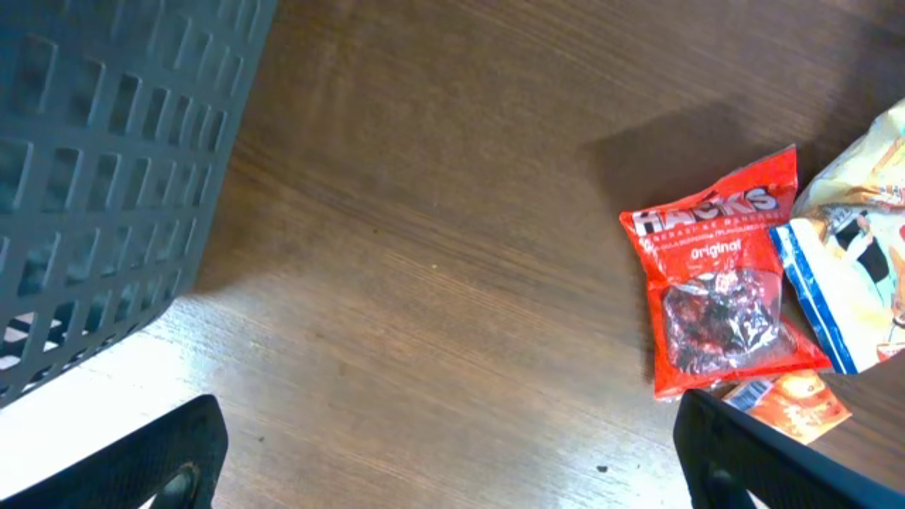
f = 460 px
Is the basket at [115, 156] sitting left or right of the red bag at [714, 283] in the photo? Left
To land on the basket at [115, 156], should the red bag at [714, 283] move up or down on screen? Up
